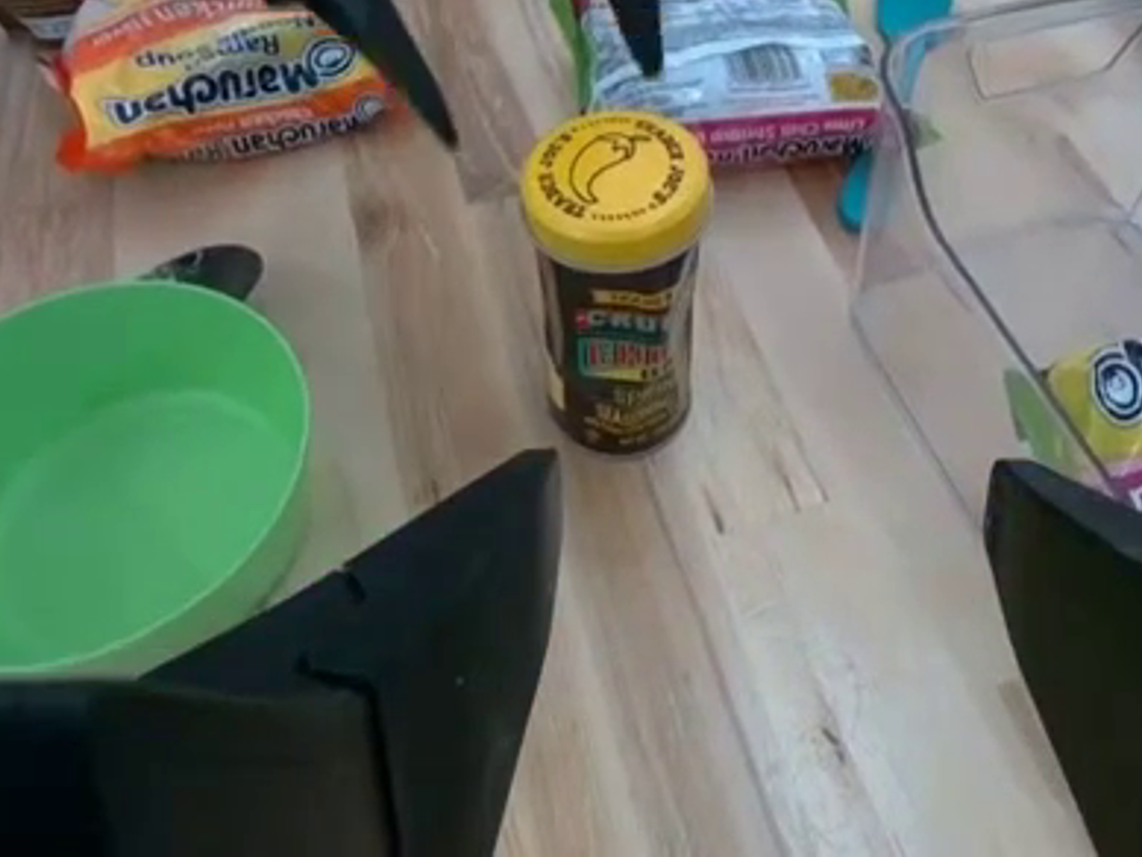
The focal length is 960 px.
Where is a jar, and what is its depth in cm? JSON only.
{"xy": [612, 283], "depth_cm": 24.8}
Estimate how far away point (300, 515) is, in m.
0.276
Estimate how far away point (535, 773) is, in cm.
26.3
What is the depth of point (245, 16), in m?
0.393
